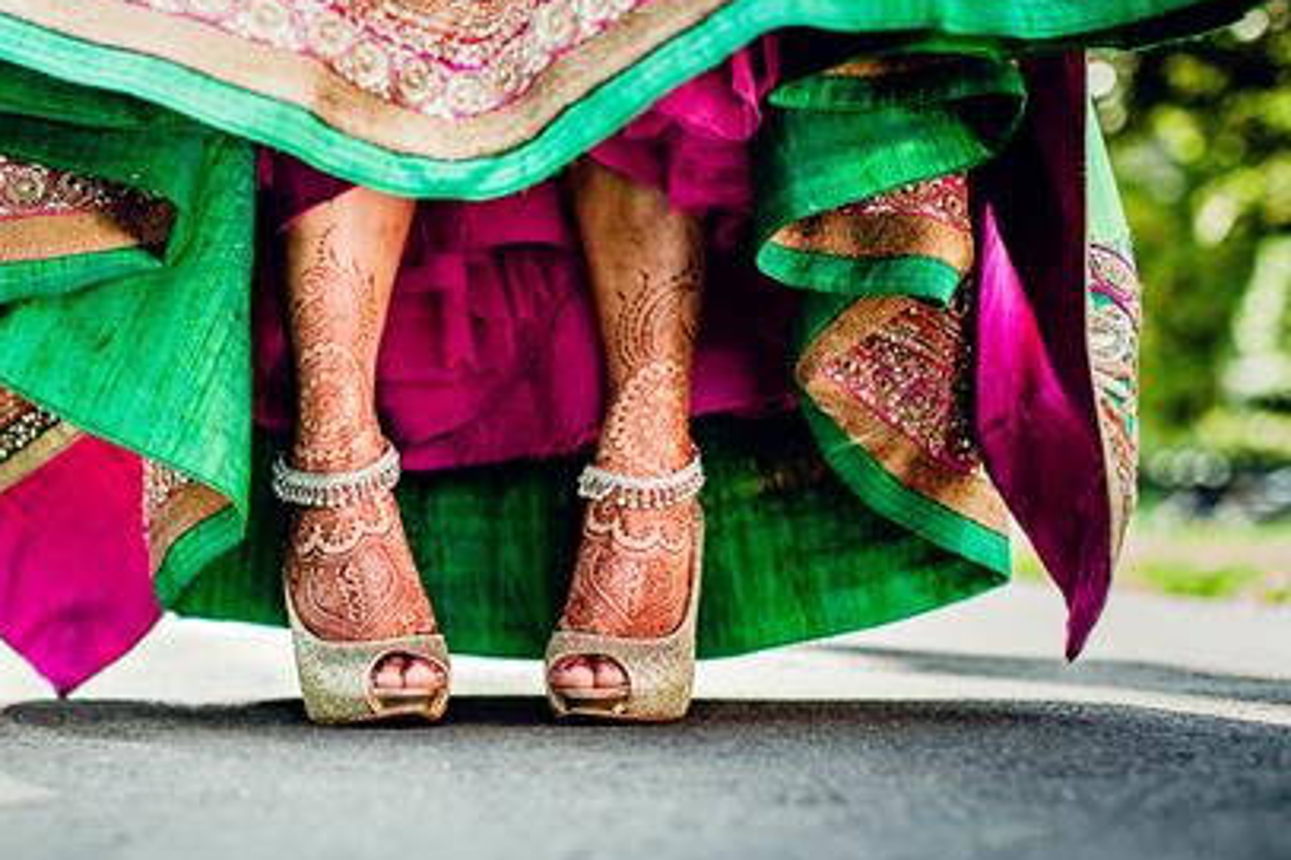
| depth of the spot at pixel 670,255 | 1.63 m. |
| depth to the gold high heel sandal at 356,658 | 1.55 m. |
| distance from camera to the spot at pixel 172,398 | 1.58 m. |
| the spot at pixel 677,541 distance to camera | 1.59 m. |
